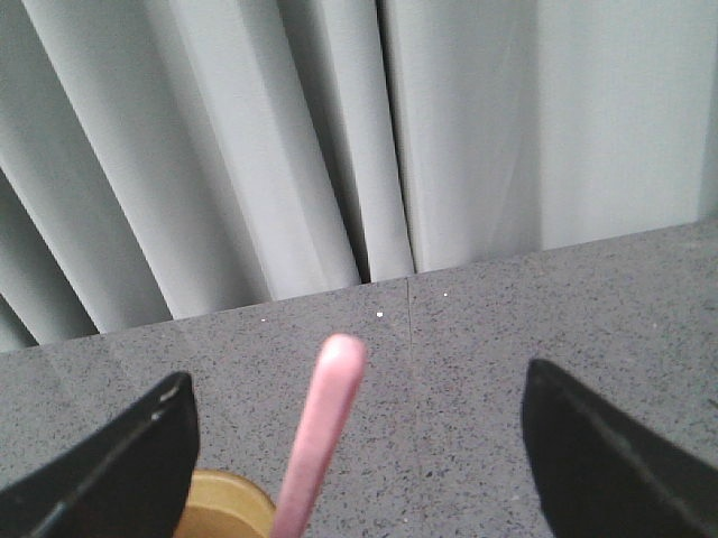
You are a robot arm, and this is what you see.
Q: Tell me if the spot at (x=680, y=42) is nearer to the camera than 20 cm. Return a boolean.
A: false
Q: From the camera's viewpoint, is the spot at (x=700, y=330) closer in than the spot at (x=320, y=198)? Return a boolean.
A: true
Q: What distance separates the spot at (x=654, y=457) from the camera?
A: 7.6 cm
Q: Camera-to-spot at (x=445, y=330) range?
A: 41.7 cm
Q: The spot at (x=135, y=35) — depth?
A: 43.0 cm
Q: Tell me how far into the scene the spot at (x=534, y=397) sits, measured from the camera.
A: 10.6 cm
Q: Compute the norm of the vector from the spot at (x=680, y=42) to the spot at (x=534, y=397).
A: 39.1 cm
